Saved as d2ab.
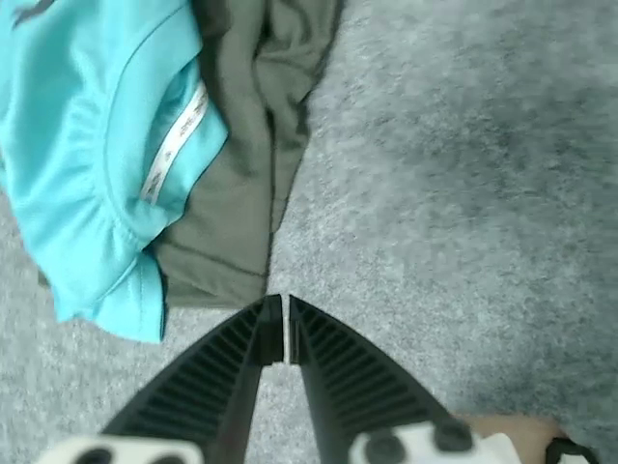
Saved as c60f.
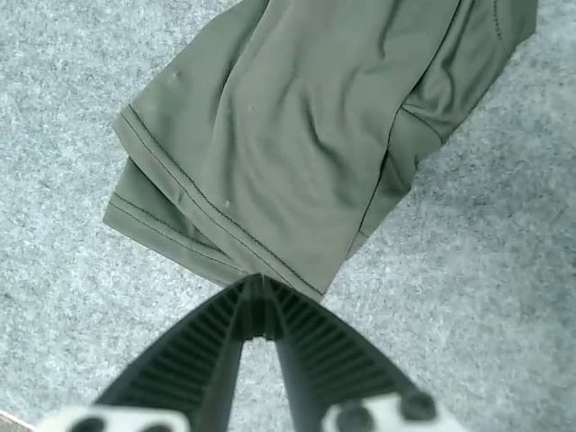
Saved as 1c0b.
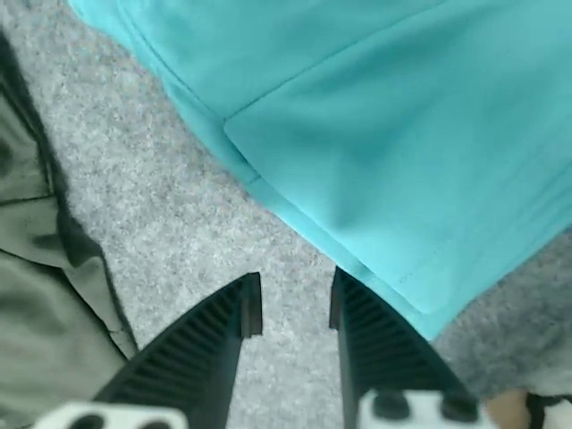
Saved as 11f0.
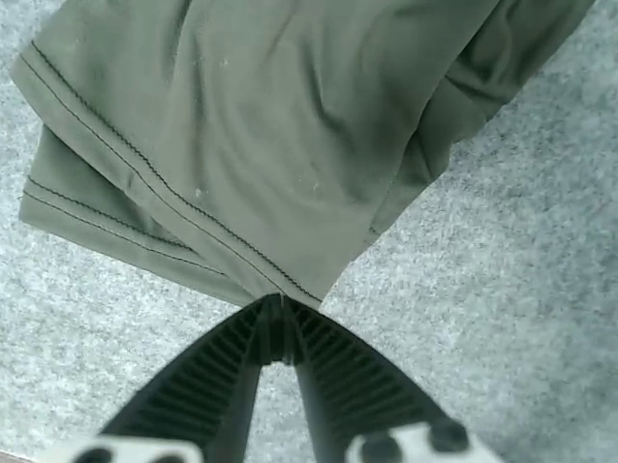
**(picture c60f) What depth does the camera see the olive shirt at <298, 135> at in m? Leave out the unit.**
0.228

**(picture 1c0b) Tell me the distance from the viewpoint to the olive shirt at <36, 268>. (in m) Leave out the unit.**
0.159

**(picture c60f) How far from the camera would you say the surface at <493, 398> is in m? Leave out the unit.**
0.226

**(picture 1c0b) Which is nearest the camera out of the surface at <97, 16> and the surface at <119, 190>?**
surface at <97, 16>

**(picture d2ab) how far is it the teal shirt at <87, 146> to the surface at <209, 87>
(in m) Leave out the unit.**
0.068

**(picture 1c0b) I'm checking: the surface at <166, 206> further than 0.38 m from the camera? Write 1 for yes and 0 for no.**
0

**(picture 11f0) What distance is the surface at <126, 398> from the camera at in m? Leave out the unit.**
0.236

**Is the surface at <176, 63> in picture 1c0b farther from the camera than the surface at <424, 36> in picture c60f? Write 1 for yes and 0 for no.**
0

